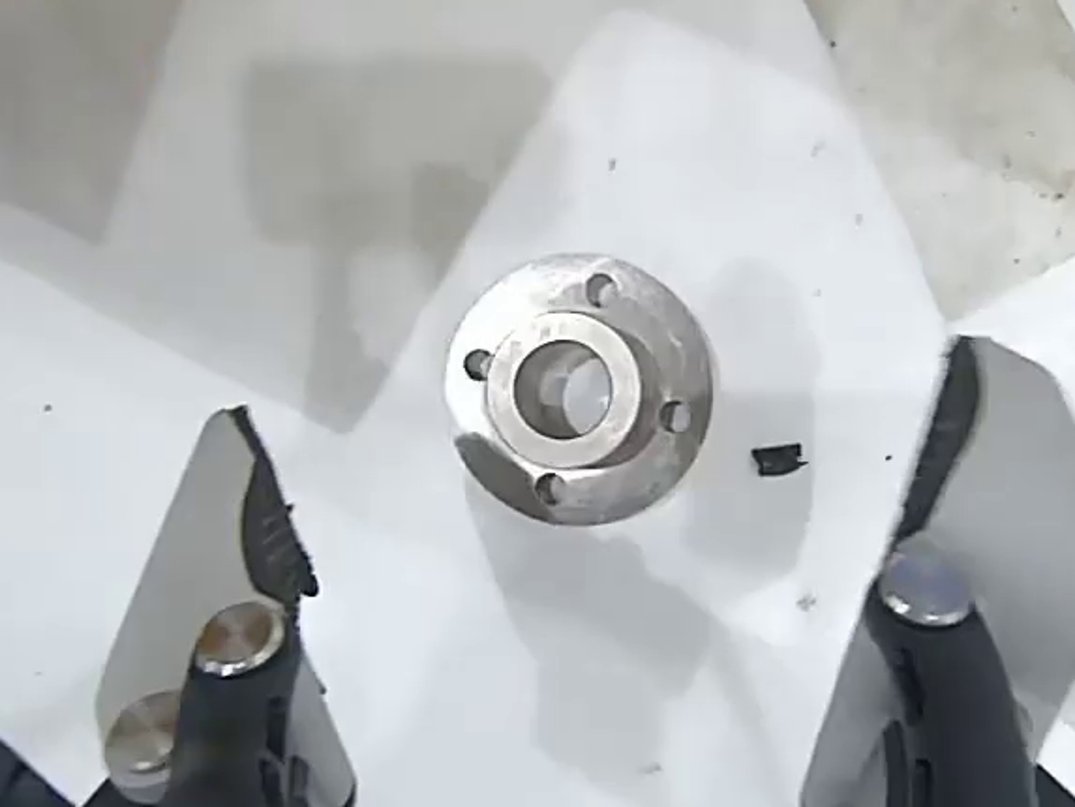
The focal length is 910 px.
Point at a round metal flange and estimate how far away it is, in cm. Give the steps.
Position in the image: (576, 370)
Edge pixels: (578, 254), (578, 524)
Apparent size = 524 − 254 = 270 px
Physical size ≈ 5.6 cm
Distance = focal length × physical size ÷ apparent size = 910 × 5.6 ÷ 270 = 18.9 cm
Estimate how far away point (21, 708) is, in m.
0.201
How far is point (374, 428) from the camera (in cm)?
19.6
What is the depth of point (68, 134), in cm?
20.3
